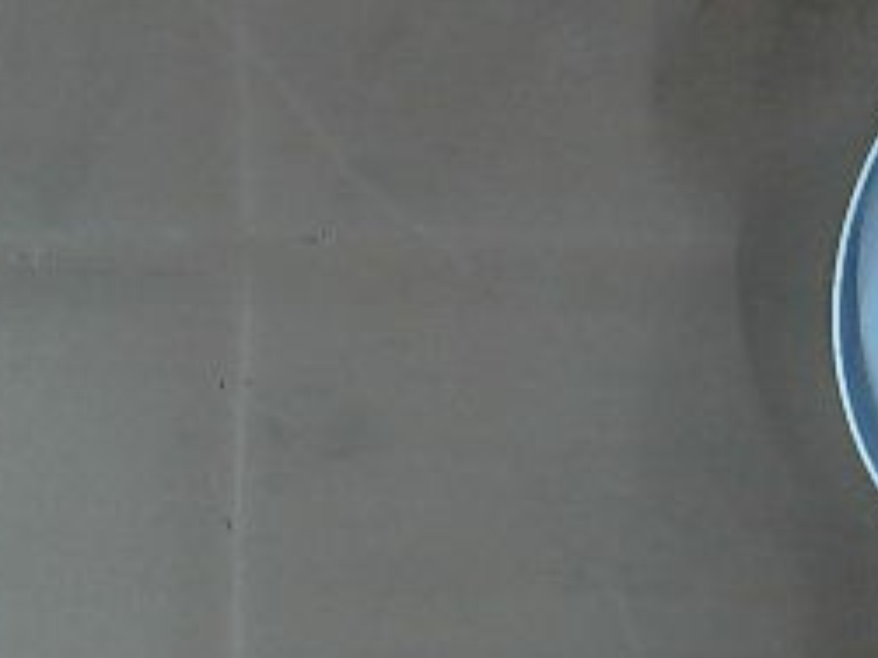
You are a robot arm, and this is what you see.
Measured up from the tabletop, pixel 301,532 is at 0.0 centimetres.
